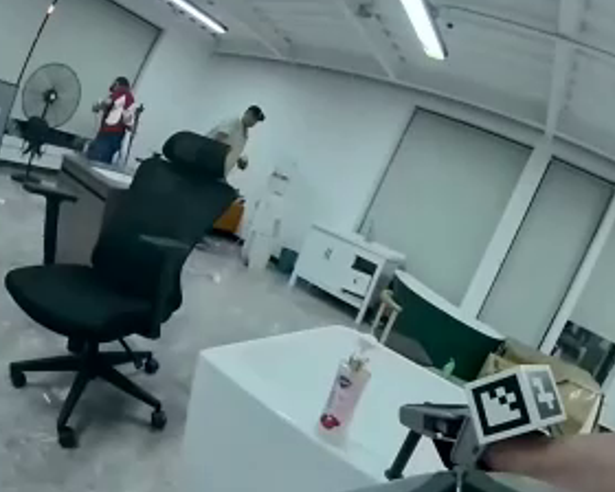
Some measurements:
Would the point at (x=613, y=291) be farther from the viewpoint than the bottle located at (x=343, y=392)? (Y/N)

Y

Estimate how far from the lens the point at (x=574, y=394) is. Measure in m. No need to be exact.

About 1.4 m

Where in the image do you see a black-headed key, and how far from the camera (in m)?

No black-headed key in view, so I can't say.

